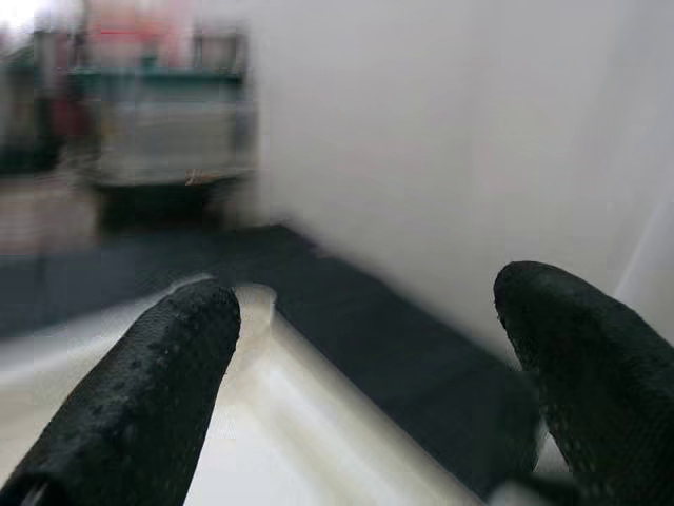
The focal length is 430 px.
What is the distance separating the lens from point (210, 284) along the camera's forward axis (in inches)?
3.74

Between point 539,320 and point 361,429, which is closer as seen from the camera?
point 539,320

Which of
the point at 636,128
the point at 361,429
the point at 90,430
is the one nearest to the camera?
the point at 90,430

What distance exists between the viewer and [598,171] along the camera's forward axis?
438mm

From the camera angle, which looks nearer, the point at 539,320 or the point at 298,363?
the point at 539,320

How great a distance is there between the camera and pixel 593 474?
67mm

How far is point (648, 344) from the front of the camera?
0.214ft

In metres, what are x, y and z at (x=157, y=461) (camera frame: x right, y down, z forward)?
(-0.027, 0.030, 0.061)

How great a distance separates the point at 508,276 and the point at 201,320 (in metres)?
0.067

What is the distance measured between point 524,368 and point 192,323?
0.068m

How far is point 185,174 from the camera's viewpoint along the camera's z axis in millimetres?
883

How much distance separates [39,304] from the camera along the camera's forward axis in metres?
0.451

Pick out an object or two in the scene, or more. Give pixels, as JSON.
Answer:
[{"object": "cloth", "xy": [401, 348]}, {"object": "wall", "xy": [443, 137]}]

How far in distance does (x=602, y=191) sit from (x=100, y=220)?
785 millimetres

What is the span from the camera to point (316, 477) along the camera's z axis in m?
0.278

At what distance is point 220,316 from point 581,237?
1.531ft

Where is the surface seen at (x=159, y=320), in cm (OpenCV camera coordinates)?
(-3.2, 1.2, 7.5)

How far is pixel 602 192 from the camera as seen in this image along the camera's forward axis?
437 mm
